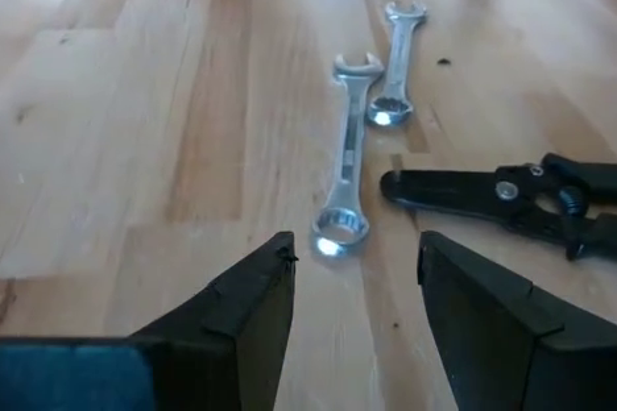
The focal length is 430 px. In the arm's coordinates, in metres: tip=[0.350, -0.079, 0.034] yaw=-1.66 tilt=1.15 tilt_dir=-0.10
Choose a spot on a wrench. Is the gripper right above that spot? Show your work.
Wrench: pixel (340, 225)
Going straight down, the gripper lands at: (352, 331)
Error right in the image ≈ -0.004 m
Error up in the image ≈ 0.042 m
Image right, in the arm's axes = (cos(yaw), sin(yaw)) = (cos(-1.66), sin(-1.66)) = (-0.089, -0.996)
Image up, in the arm's axes = (-sin(yaw), cos(yaw)) = (0.996, -0.089)
Move = error right × image right + error up × image up = -0.004 × (-0.089, -0.996) + 0.042 × (0.996, -0.089) = (0.042, 0.000) m
Goal = tip + move = (0.350, -0.079) + (0.042, 0.000) = (0.392, -0.079) m
Length of the move = √(0.042² + 0.000²) = 0.042 m
Lined up (within 0.02 m)? 0.042 ≥ 0.02, so no
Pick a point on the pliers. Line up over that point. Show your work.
Pliers: pixel (489, 195)
Going straight down, the gripper lands at: (352, 331)
Error right in the image ≈ 0.057 m
Error up in the image ≈ 0.052 m
Image right, in the arm's axes = (cos(yaw), sin(yaw)) = (cos(-1.66), sin(-1.66)) = (-0.089, -0.996)
Image up, in the arm's axes = (-sin(yaw), cos(yaw)) = (0.996, -0.089)
Move = error right × image right + error up × image up = 0.057 × (-0.089, -0.996) + 0.052 × (0.996, -0.089) = (0.047, -0.061) m
Goal = tip + move = (0.350, -0.079) + (0.047, -0.061) = (0.397, -0.140) m
Length of the move = √(0.047² + (-0.061)²) = 0.077 m
Lined up to begin with (within 0.02 m)? 0.077 ≥ 0.02, so no
